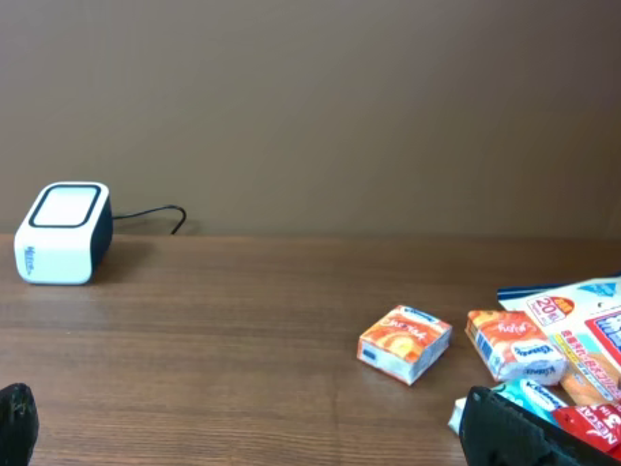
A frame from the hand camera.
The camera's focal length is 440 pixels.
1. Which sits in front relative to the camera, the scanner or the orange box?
The orange box.
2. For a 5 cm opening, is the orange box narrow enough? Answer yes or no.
No.
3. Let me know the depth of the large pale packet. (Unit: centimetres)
Around 37.5 cm.
